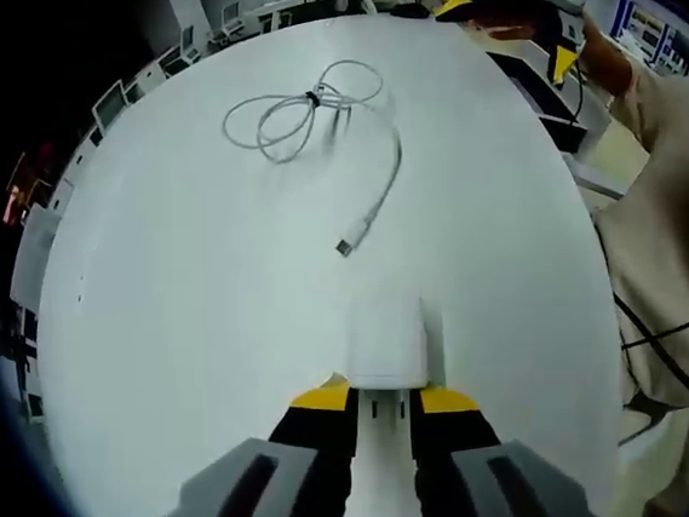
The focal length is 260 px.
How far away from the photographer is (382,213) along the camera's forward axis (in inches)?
6.54

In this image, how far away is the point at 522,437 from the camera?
0.306 feet

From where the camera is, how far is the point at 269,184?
197mm

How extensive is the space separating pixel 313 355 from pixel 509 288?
12.4 centimetres

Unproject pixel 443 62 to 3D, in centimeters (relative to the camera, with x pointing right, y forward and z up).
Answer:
(12.1, 24.7, 26.4)

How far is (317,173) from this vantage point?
0.192 metres

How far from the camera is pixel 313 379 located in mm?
134

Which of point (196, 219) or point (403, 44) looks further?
point (403, 44)

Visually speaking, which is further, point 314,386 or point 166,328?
point 166,328

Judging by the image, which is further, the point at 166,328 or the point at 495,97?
the point at 495,97

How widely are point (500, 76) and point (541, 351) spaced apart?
1.067 ft

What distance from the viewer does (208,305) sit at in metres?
0.165

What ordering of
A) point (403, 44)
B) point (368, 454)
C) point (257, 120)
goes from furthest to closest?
point (403, 44)
point (257, 120)
point (368, 454)

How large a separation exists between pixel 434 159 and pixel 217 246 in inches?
7.13

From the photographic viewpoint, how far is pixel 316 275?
0.518 feet

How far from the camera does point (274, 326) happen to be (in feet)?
0.493

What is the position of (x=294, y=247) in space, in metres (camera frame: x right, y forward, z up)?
(-0.033, 0.169, 0.007)

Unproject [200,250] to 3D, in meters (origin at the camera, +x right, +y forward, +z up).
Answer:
(-0.119, 0.187, 0.007)

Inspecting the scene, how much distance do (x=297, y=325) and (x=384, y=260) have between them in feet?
0.214

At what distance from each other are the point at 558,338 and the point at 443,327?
79 mm

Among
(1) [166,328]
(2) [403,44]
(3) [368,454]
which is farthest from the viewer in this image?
(2) [403,44]

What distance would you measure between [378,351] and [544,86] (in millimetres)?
695

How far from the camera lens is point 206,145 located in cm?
25.0
